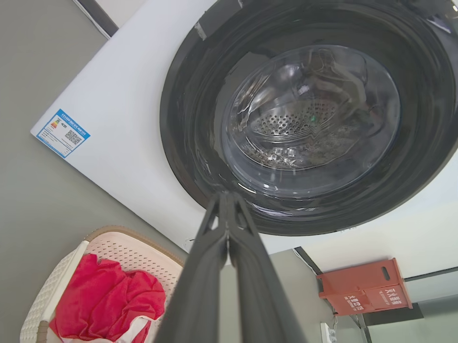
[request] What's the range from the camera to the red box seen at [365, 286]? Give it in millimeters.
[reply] 1219 millimeters
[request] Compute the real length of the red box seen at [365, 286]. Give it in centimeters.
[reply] 43.9 centimeters
